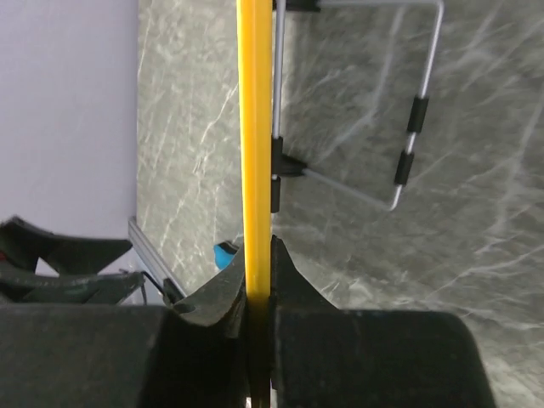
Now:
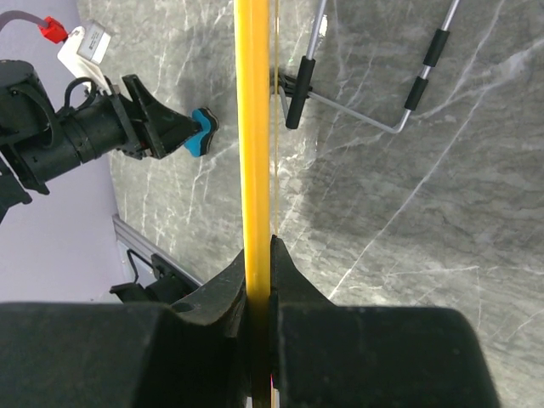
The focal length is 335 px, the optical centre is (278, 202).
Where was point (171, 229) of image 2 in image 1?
[193, 266]
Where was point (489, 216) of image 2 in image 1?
out of view
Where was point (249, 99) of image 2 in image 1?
moved
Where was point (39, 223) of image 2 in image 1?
[49, 219]
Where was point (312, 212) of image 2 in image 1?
hidden
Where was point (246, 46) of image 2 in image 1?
moved
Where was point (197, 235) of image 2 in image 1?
hidden
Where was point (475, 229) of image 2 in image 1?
out of view
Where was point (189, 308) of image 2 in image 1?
on the gripper
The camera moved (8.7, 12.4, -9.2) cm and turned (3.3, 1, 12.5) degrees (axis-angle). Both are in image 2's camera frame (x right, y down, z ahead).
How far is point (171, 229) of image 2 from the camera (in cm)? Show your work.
Match in image 1: (193, 266)
Lens distortion: small
With the camera's turn undone = (193, 266) rotated by (-3.3, -1, -12.5) degrees = (204, 304)
Parallax in y = 304 - 229 = 75 px
Pixels from centre = 304 - 202 = 102 px
Depth = (focal length * move down - pixels from centre * move ahead) / parallax = (335 * 12.4 - 102 * (-9.2)) / 75 = (4154 - (-938.4)) / 75 = 5092.4 / 75 = 67.9 cm
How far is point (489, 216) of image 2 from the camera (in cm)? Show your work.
Match in image 1: out of view, so can't triangulate
Estimated depth ~ 27.7 cm
